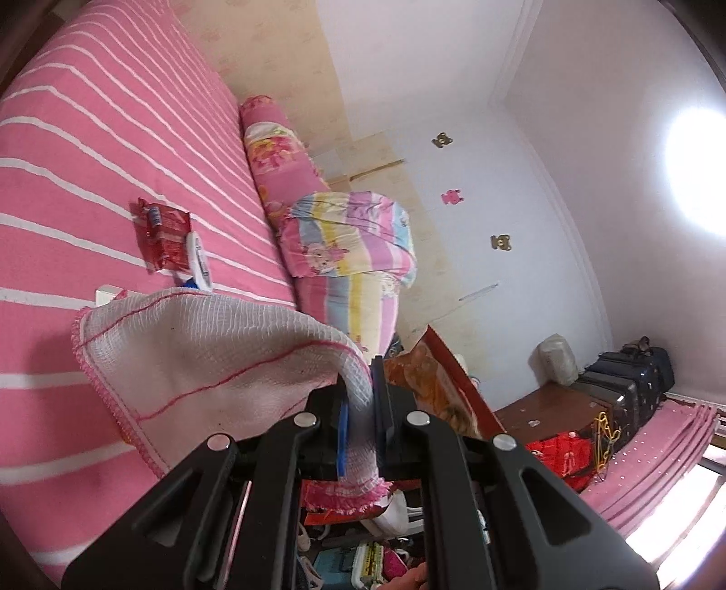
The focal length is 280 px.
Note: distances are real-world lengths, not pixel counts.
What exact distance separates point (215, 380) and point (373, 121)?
7.963ft

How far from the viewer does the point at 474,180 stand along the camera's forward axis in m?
2.07

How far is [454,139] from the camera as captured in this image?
212.1cm

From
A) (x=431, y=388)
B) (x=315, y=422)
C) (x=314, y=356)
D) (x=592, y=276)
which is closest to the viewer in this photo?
(x=315, y=422)

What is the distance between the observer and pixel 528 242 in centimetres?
196.5

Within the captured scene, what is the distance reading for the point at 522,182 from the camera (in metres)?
2.01

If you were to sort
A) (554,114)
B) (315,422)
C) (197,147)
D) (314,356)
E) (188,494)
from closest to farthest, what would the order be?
(188,494) < (315,422) < (314,356) < (197,147) < (554,114)

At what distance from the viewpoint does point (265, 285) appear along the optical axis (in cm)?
69.0

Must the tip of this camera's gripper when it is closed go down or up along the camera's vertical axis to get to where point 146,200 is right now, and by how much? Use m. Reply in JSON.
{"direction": "up", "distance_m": 0.175}

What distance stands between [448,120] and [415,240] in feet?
4.17

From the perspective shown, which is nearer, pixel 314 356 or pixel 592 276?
pixel 314 356

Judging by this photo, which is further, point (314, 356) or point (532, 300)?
point (532, 300)

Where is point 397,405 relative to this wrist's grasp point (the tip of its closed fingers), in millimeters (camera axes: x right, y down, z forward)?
(13, 2, -41)

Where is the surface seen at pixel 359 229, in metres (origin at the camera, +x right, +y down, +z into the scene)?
(-0.005, -0.200, 0.838)

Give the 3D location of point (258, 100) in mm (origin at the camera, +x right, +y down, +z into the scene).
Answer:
(-453, -858, 958)

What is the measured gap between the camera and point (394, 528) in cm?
88.2

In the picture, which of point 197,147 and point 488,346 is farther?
point 488,346

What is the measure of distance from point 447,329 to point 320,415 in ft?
6.67

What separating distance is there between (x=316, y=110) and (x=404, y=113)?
816 mm

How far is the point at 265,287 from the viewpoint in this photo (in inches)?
26.97

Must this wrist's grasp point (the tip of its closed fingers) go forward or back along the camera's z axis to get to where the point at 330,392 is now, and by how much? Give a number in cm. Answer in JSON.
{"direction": "back", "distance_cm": 3.7}

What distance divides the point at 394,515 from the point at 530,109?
304.8 centimetres

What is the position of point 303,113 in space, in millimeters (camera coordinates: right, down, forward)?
(-408, -1290, 1654)

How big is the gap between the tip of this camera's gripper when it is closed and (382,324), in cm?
76.3

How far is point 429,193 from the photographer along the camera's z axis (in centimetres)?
210.5

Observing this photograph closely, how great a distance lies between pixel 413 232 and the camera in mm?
2090

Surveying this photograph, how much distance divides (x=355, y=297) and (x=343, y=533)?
127.1 centimetres
